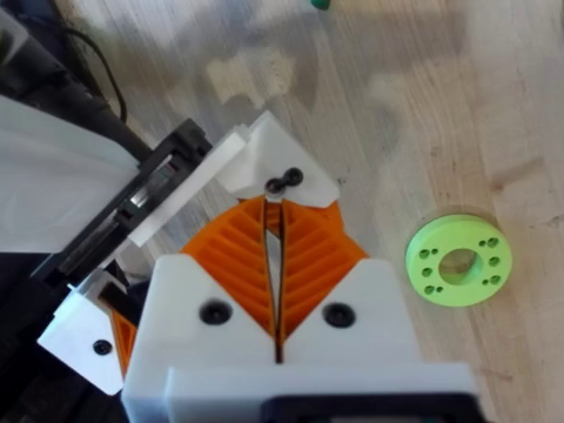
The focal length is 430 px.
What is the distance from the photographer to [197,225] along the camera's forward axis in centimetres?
41.1

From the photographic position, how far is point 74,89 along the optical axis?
0.20 meters

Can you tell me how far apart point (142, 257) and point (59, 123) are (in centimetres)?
29.5

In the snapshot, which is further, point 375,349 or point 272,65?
point 272,65

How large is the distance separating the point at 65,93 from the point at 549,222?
396 millimetres

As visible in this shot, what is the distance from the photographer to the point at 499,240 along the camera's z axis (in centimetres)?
37.8

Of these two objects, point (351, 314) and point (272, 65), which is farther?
point (272, 65)

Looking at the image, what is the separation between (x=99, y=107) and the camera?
0.20m

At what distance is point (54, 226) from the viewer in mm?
174

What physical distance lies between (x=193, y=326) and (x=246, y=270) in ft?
0.09

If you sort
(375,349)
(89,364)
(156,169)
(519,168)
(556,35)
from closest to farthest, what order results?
(375,349), (156,169), (89,364), (556,35), (519,168)

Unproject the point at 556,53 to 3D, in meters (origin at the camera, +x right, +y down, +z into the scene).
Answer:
(0.211, -0.122, 0.337)

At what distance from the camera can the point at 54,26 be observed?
34.4cm

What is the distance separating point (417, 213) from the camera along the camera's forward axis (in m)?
0.39

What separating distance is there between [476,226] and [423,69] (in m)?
0.14

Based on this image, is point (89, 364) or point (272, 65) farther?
point (272, 65)

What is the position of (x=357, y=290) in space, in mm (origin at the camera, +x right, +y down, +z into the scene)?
(23, 24, 130)

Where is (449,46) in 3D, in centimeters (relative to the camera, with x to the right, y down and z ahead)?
(13.0, -12.9, 33.9)

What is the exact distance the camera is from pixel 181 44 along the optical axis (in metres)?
0.35

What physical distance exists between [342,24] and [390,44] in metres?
0.04

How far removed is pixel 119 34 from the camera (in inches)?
13.70

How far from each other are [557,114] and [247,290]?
338mm

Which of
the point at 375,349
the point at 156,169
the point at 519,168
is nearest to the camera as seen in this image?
the point at 375,349
